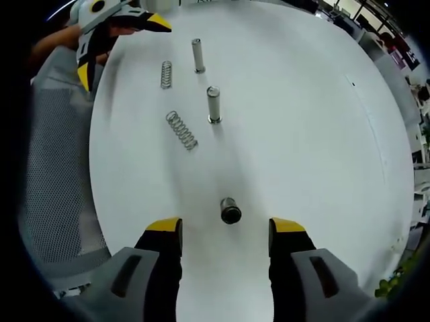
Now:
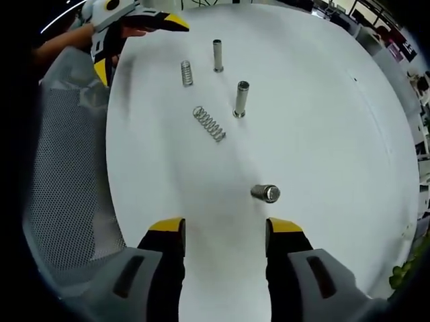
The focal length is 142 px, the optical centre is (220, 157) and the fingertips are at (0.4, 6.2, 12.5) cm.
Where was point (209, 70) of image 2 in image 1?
[191, 71]
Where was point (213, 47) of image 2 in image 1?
[193, 47]
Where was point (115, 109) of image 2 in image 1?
[100, 109]
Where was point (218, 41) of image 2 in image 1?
[198, 41]
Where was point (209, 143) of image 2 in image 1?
[182, 151]
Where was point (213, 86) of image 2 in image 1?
[192, 88]
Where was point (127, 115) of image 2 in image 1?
[109, 116]
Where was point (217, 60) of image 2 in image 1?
[197, 60]
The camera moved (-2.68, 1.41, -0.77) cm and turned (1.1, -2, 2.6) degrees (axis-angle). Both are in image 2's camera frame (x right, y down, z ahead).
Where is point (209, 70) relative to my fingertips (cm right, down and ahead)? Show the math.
Same point in image 1: (191, 71)
Lens distortion: too large to triangulate
Depth ≈ 20.1 cm
Right of the camera ≈ -1.7 cm
Down from the camera ≈ -14.2 cm
Offset = (right, down, depth) - fingertips = (-1.7, -14.2, 20.1) - (0.4, 6.2, 12.5) = (-2.1, -20.4, 7.6) cm
Would closing now pinch that exact spot? no
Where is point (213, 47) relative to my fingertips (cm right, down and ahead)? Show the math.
Same point in image 1: (193, 47)
Lens distortion: too large to triangulate
Depth ≈ 15.2 cm
Right of the camera ≈ -0.9 cm
Down from the camera ≈ -15.2 cm
Offset = (right, down, depth) - fingertips = (-0.9, -15.2, 15.2) - (0.4, 6.2, 12.5) = (-1.3, -21.4, 2.7) cm
Would closing now pinch that exact spot? no
